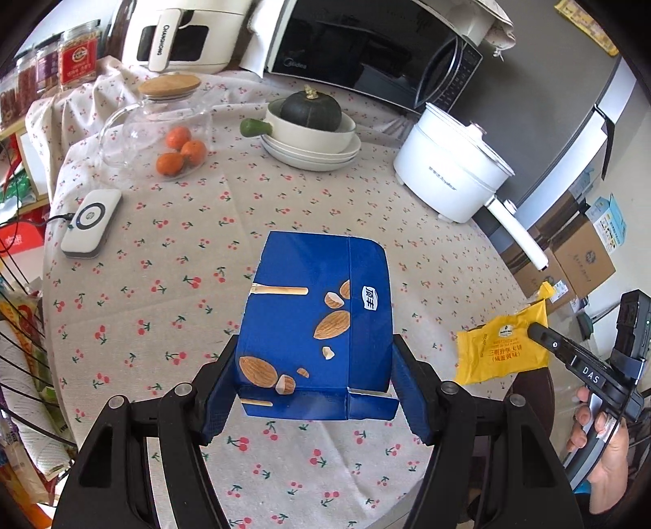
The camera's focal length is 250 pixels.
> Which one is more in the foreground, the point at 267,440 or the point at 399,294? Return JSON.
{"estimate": "point at 267,440"}
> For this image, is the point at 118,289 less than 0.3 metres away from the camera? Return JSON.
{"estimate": true}
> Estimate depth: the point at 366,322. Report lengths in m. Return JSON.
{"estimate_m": 0.110}
